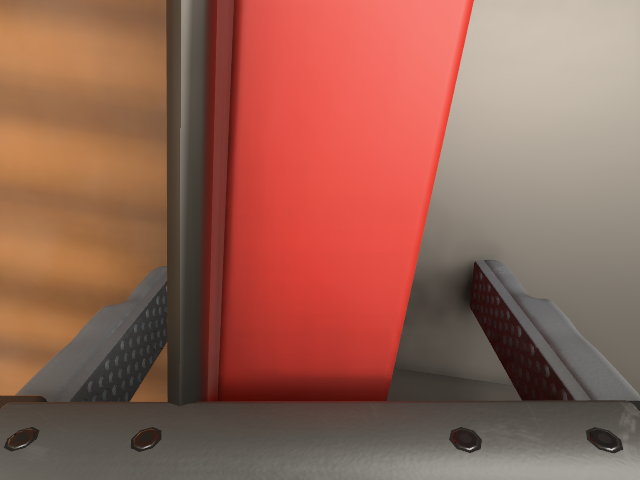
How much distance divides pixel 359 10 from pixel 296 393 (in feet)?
0.227

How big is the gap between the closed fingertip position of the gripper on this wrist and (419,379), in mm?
54

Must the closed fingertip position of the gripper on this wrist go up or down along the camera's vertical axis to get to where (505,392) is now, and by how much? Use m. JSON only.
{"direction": "down", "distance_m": 0.043}

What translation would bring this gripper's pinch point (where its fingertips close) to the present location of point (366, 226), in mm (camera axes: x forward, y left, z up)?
(-91, -6, 20)

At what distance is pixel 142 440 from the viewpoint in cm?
6.7

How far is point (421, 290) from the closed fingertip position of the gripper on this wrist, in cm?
3.7

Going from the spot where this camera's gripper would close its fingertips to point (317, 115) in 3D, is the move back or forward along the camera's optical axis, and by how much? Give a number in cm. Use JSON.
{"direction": "back", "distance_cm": 9.7}

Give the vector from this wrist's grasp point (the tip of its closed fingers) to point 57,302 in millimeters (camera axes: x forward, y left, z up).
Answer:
(18, 114, -9)

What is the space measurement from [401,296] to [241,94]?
4.4cm

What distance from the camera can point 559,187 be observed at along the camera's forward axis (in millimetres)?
146

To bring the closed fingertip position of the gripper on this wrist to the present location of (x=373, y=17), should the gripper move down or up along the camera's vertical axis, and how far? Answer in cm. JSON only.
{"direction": "up", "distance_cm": 5.0}

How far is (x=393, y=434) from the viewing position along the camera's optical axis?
0.219 ft

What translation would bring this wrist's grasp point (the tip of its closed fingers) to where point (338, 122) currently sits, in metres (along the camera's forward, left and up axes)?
(-0.096, -0.001, 0.036)

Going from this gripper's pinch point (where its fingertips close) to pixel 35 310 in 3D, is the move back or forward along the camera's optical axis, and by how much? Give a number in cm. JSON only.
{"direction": "forward", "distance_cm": 2.0}

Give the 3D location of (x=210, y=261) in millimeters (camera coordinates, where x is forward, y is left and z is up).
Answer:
(69, 18, -3)

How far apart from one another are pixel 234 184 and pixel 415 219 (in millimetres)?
31

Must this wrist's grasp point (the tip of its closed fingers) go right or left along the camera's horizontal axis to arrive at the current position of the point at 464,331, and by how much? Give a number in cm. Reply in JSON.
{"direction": "right", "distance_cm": 5.5}

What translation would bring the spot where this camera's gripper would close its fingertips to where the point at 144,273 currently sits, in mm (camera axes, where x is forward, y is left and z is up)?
(10, 74, 4)

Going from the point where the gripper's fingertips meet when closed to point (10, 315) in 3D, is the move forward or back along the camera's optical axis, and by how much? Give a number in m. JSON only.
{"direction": "forward", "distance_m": 0.022}

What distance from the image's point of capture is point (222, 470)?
6.2 cm
